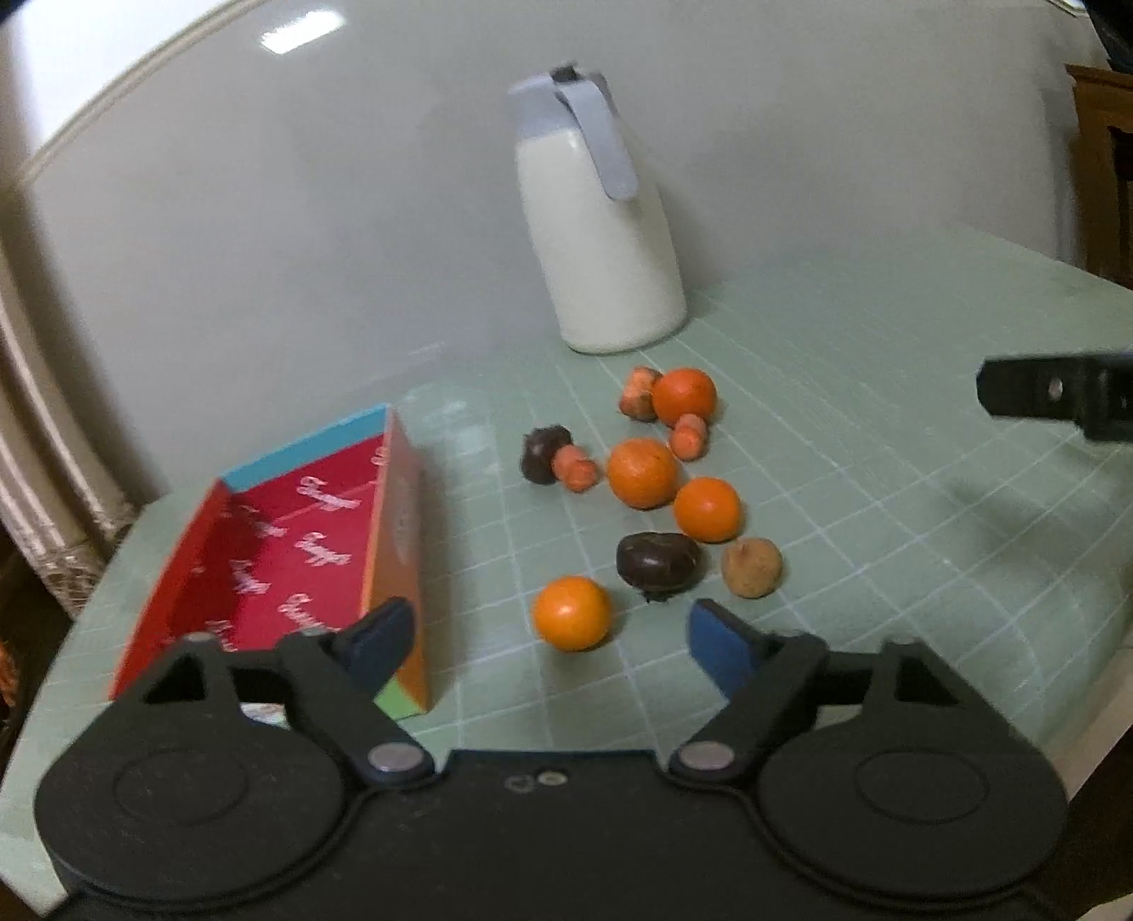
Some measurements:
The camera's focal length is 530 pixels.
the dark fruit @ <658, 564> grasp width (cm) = 3.7
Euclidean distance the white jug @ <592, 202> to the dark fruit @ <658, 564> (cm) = 31.4
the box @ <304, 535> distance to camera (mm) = 362
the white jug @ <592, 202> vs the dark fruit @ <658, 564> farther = white jug
